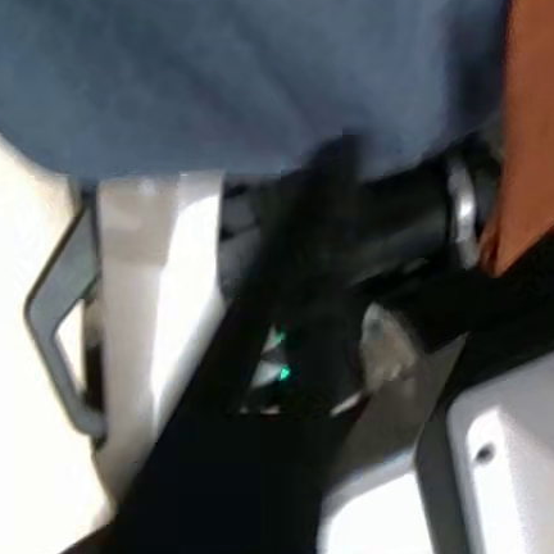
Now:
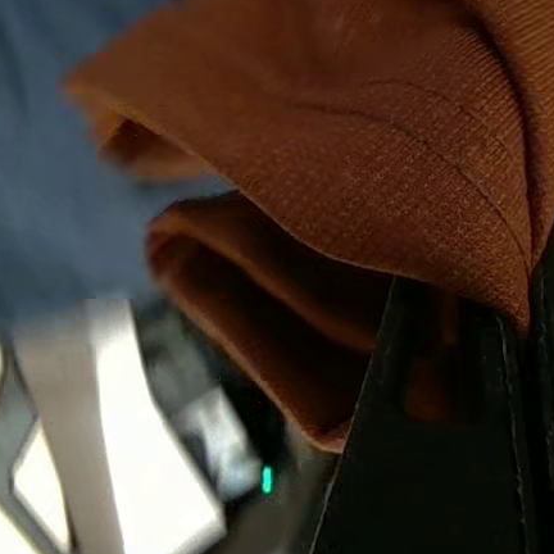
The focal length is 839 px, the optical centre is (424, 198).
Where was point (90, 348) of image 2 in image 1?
[170, 211]
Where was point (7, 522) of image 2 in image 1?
[40, 365]
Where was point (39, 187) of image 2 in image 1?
[390, 32]
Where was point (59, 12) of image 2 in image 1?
out of view
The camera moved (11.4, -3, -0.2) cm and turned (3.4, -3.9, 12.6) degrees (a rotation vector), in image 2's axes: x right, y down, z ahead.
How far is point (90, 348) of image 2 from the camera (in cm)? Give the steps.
In image 1: (170, 211)
Lens distortion: small
Corrected for the turn = (170, 211) rotated by (-3.4, 3.9, -12.6) degrees = (244, 308)
Shift in x = 244 - 90 = 154 px
Pixels from centre = 244 - 424 = -180 px
Depth = (focal length * move right - pixels from centre * move ahead) / shift = (839 * 11.4 - (-180) * (-0.2)) / 154 = (9564.6 - 36) / 154 = 9528.6 / 154 = 61.9 cm
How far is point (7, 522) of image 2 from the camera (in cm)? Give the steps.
In image 1: (40, 365)
Lens distortion: small
Corrected for the turn = (40, 365) rotated by (-3.4, 3.9, -12.6) degrees = (151, 485)
Shift in x = 151 - 7 = 144 px
Pixels from centre = 151 - 424 = -273 px
Depth = (focal length * move right - pixels from centre * move ahead) / shift = (839 * 11.4 - (-273) * (-0.2)) / 144 = (9564.6 - 54.6) / 144 = 9510 / 144 = 66.0 cm
